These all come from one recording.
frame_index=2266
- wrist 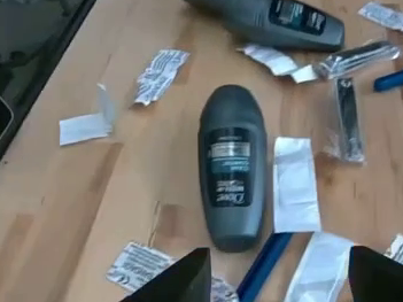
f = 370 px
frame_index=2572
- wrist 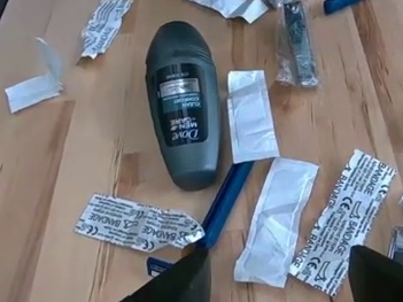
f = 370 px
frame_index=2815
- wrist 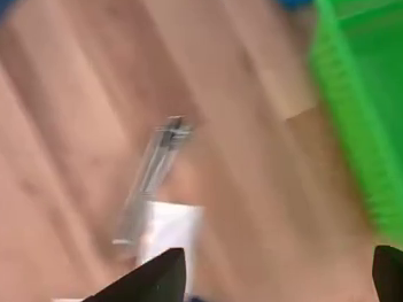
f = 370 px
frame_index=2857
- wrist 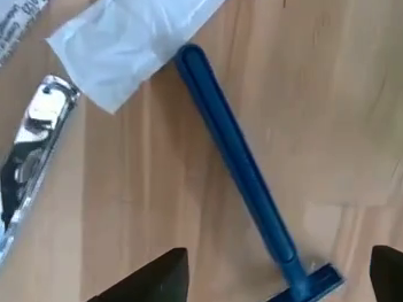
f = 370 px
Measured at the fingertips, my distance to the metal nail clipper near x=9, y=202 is nine centimetres.
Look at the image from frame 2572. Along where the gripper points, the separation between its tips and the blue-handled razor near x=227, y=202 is eleven centimetres.
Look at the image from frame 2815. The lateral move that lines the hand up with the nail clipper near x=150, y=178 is seven centimetres left.
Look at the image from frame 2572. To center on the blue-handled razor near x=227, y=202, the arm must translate left.
